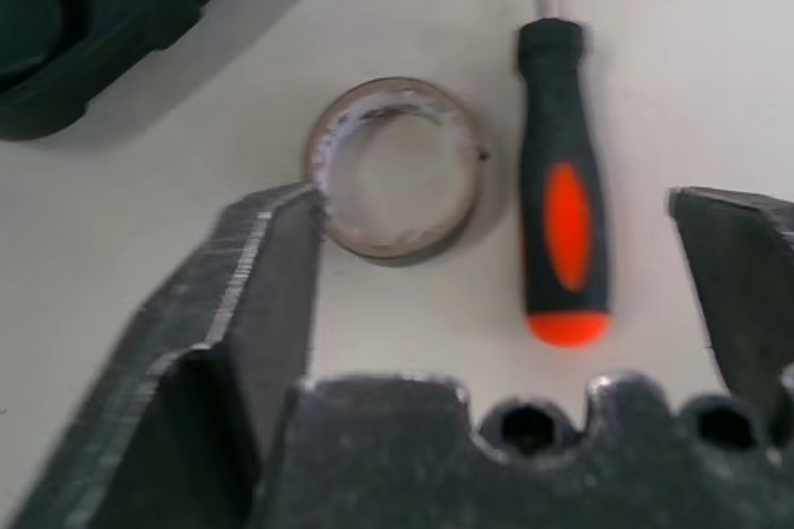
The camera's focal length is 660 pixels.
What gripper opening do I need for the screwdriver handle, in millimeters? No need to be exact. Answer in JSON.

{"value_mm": 21}

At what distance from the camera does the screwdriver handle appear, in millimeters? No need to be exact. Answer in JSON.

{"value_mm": 176}

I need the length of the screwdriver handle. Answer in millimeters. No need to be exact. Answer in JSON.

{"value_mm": 92}

